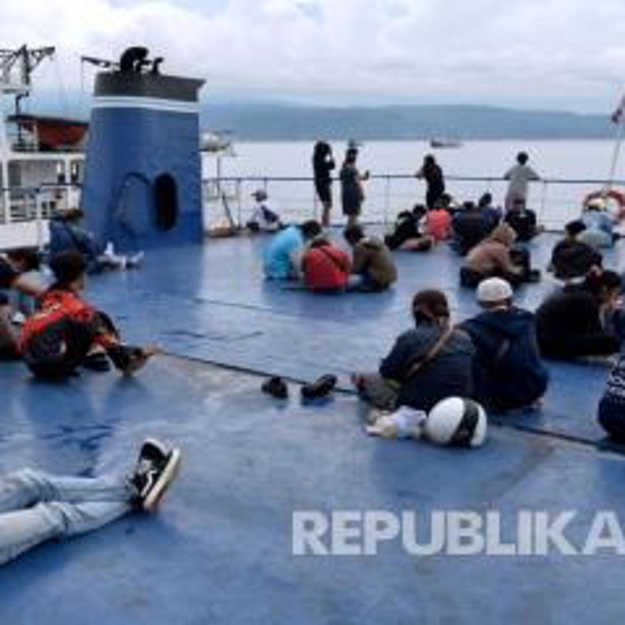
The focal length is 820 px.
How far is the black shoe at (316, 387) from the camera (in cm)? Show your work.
Edges: (301, 396), (338, 379)
Actual size across the line of sight: about 29.8 cm
Apparent size = sqrt((338 - 301)^2 + (396 - 379)^2) = 41 px
Distance from the camera = focal length * actual size / apparent size = 820 * 29.8 / 41 = 596.0 cm
